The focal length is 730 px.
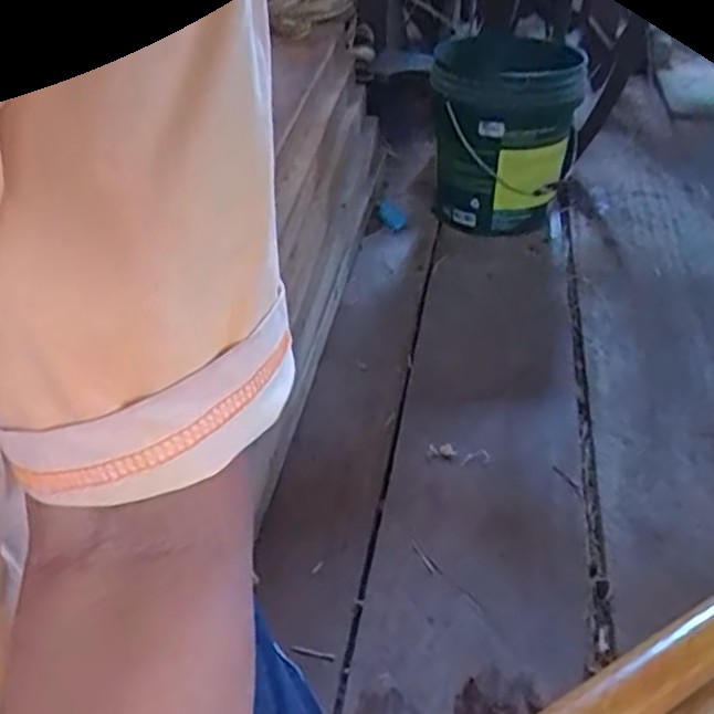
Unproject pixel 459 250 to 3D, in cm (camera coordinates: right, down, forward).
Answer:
(21.4, -22.3, 151.9)

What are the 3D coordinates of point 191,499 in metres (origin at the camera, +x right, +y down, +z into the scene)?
(-0.052, 0.045, 0.230)

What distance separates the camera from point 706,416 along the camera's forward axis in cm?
102.3

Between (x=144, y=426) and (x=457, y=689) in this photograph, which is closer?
(x=144, y=426)

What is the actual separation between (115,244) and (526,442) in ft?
3.097

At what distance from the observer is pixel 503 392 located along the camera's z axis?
1202mm

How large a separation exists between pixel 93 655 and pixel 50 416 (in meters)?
0.071

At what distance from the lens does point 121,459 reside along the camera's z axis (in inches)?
8.56

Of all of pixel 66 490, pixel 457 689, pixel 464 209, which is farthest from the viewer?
pixel 464 209

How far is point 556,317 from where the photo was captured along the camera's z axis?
135.2cm

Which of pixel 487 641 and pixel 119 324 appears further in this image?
pixel 487 641

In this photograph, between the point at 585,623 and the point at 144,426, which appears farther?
the point at 585,623

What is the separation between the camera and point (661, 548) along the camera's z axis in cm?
87.5

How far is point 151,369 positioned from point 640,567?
0.794 meters

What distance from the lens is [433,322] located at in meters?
1.407

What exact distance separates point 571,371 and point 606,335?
0.327 feet

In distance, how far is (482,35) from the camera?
1633 millimetres

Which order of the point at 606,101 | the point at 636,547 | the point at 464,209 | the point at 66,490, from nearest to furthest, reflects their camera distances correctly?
the point at 66,490 < the point at 636,547 < the point at 464,209 < the point at 606,101

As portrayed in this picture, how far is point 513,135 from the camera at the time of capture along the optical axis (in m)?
1.415

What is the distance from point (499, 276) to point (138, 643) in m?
1.320

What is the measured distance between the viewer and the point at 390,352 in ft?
4.079

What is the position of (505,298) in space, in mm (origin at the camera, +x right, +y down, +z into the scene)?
(286, -112, 1398)

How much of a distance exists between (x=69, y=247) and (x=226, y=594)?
0.374 feet
